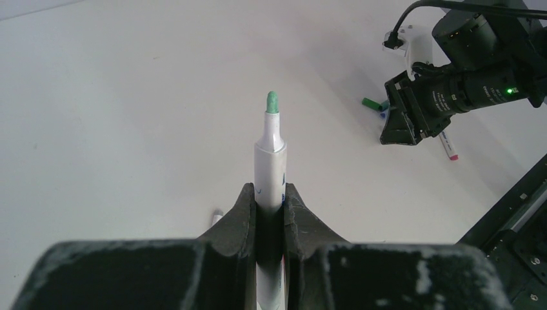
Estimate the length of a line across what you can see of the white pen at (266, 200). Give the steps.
Real size ≈ 1.1 cm
Edge pixels: (255, 200), (283, 200)
Apparent size = 283 − 255 = 28 px
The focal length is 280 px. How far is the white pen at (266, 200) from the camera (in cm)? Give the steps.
Distance = focal length × real size ÷ apparent size = 280 × 1.1 ÷ 28 = 11.0 cm
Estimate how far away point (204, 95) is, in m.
0.46
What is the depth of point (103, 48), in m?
0.46
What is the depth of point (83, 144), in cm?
38.8
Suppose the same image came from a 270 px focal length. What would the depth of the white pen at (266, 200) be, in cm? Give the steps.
Distance = focal length × real size ÷ apparent size = 270 × 1.1 ÷ 28 = 10.6 cm
